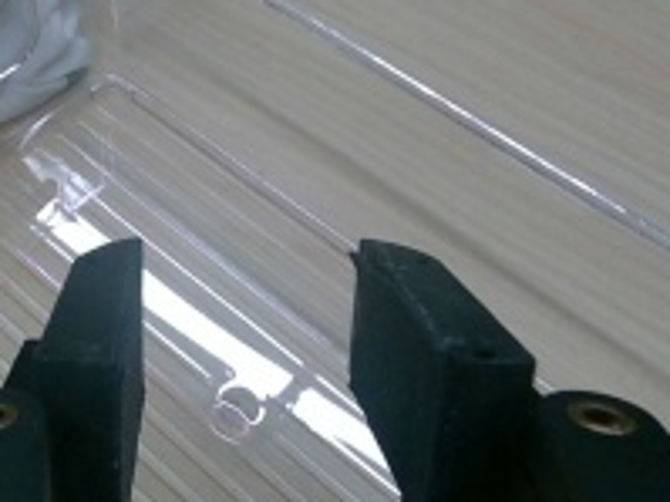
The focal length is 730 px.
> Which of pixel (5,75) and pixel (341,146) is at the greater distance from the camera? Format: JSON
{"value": "pixel (341,146)"}
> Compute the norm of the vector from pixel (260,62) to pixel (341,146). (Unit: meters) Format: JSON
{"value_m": 0.052}
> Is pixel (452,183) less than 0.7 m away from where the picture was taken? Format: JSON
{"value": true}
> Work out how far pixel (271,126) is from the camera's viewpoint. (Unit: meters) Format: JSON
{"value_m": 0.286}
